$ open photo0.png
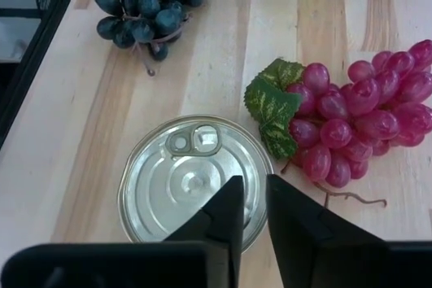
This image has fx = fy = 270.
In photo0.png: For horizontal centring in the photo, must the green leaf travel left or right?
Left.
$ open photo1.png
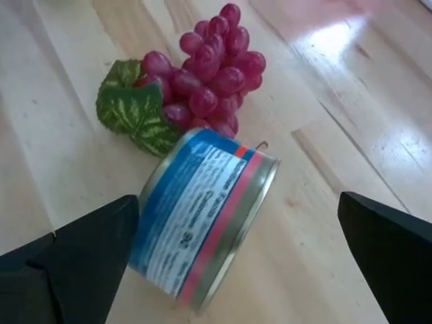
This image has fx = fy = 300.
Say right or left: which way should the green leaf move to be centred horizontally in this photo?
Right.
